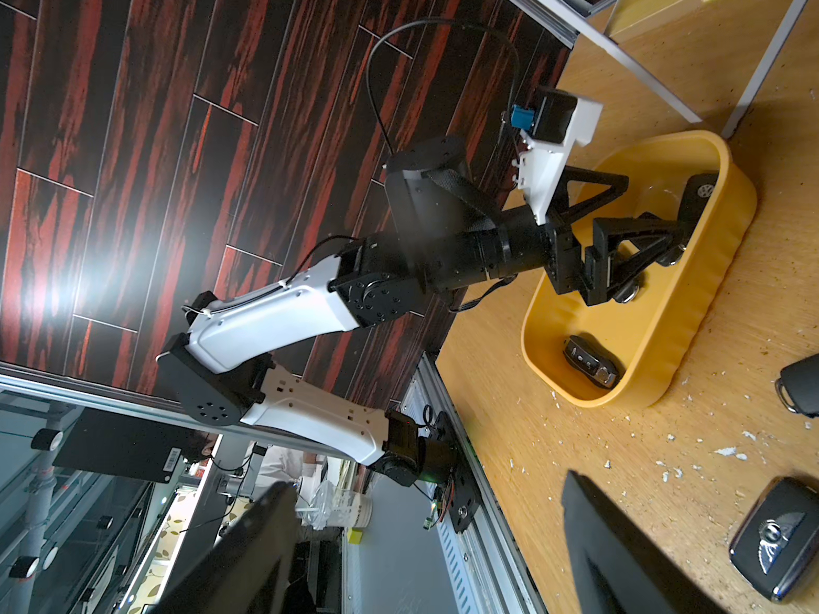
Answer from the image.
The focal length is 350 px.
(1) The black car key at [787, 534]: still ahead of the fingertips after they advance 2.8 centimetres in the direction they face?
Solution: Yes
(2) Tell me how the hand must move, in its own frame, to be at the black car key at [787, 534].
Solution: 8.6 inches to the right, then 4.9 inches down, then 2.7 inches forward
